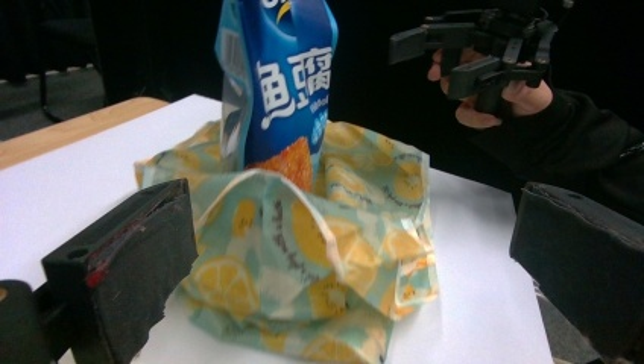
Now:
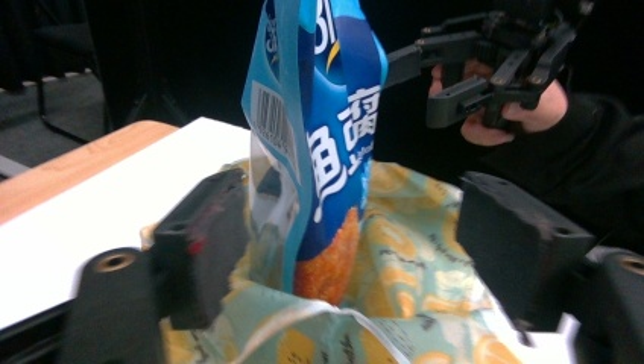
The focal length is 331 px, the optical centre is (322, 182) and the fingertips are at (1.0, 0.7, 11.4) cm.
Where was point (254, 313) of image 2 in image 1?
[213, 191]
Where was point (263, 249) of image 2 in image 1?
[227, 167]
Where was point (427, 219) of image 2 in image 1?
[383, 174]
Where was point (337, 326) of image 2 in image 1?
[269, 186]
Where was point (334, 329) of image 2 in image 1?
[267, 189]
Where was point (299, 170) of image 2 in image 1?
[249, 87]
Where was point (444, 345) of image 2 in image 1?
[355, 219]
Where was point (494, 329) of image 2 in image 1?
[408, 229]
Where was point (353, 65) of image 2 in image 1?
[305, 26]
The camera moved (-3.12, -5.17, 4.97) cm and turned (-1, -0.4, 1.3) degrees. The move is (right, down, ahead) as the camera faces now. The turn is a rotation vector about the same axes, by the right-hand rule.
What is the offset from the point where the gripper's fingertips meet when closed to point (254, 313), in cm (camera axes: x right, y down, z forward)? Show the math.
In image 1: (213, 191)
Lens distortion: small
Without the rotation = (213, 191) rotated by (1, 0.4, -1.3) degrees = (216, 188)
Shift in y = 188 - 313 = -125 px
Pixels from centre = 188 - 182 = 6 px
Depth = (focal length · move down - pixels from centre · move ahead) / shift = (331 · (-5.17) - 6 · 4.97) / (-125) = (-1711.27 - 29.82) / (-125) = -1741.09 / (-125) = 13.9 cm
Right of the camera = (x - centre x) · depth / focal length = (254 - 322) · 13.9 / 331 = -2.9 cm
Down from the camera = (y - centre y) · depth / focal length = (313 - 182) · 13.9 / 331 = 5.5 cm
Offset = (right, down, depth) - fingertips = (-2.9, 5.5, 13.9) - (1.0, 0.7, 11.4) = (-3.9, 4.8, 2.5) cm
Between the fingers? no
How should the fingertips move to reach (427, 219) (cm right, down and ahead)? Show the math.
In image 1: (383, 174)
Lens distortion: small
Without the rotation = (383, 174) rotated by (1, 0.4, -1.3) degrees = (385, 167)
Shift in y = 167 - 219 = -52 px
Pixels from centre = 167 - 182 = -15 px
Depth = (focal length · move down - pixels from centre · move ahead) / shift = (331 · (-5.17) - (-15) · 4.97) / (-52) = (-1711.27 - (-74.55)) / (-52) = -1636.72 / (-52) = 31.5 cm
Right of the camera = (x - centre x) · depth / focal length = (427 - 322) · 31.5 / 331 = 10.0 cm
Down from the camera = (y - centre y) · depth / focal length = (219 - 182) · 31.5 / 331 = 3.5 cm
Offset = (right, down, depth) - fingertips = (10.0, 3.5, 31.5) - (1.0, 0.7, 11.4) = (9.0, 2.8, 20.1) cm
Between the fingers? no
